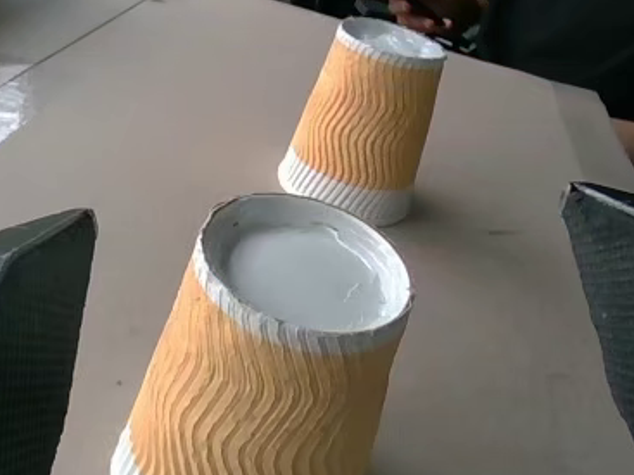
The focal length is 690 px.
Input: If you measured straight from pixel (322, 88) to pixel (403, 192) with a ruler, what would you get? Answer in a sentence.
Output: I get 6.7 cm.
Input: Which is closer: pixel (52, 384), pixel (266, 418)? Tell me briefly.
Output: Going with pixel (52, 384).
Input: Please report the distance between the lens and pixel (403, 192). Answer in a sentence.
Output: Pixel (403, 192) sits about 34.9 cm away.
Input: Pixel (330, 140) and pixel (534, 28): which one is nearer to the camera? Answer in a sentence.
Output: It's pixel (330, 140).
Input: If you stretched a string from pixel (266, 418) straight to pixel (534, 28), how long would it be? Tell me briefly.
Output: roughly 87.8 cm
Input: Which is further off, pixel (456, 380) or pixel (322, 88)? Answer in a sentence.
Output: Pixel (322, 88) is deeper.
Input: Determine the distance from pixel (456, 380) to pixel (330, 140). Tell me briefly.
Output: Somewhere around 12.6 cm.
